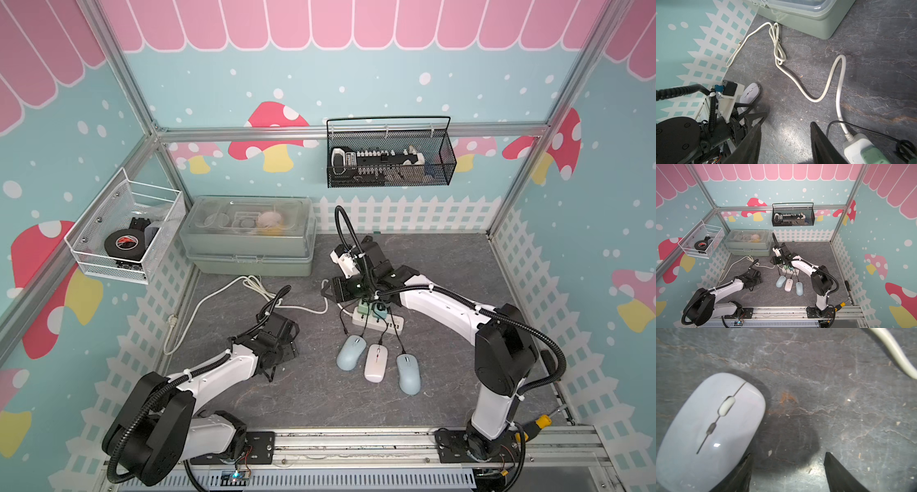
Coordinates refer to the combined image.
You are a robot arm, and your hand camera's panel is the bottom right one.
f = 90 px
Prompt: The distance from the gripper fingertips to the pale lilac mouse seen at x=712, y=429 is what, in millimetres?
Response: 71 mm

